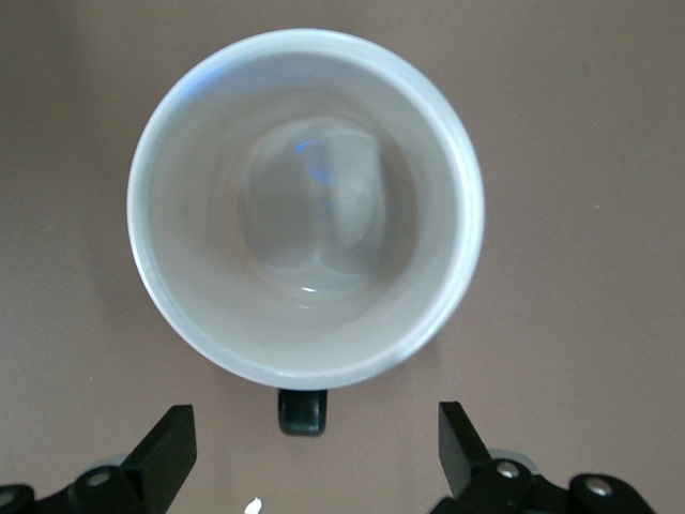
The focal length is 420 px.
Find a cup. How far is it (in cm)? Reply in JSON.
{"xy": [305, 187], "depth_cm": 19.1}
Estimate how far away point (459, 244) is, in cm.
11.6
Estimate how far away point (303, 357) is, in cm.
12.3
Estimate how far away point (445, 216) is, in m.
0.125
